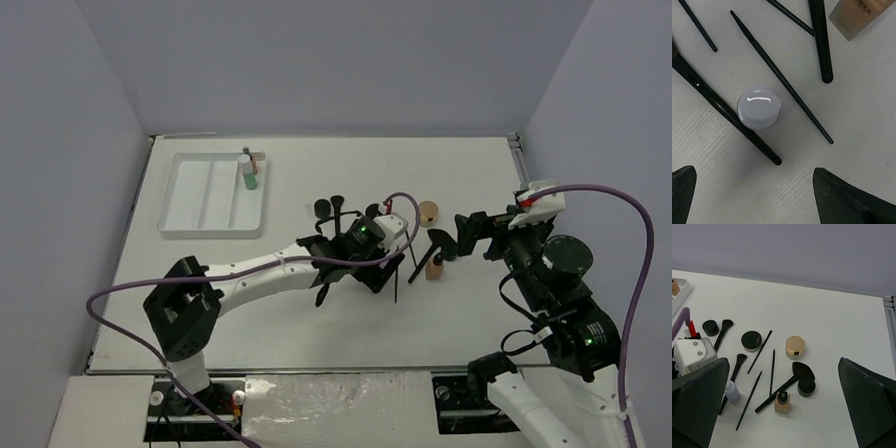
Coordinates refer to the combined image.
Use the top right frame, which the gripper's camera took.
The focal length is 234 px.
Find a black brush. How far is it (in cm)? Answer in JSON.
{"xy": [702, 88], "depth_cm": 22.0}
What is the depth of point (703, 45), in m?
0.22
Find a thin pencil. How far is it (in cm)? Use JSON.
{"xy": [780, 76], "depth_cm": 22.5}
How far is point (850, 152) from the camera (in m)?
0.24
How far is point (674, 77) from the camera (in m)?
0.23
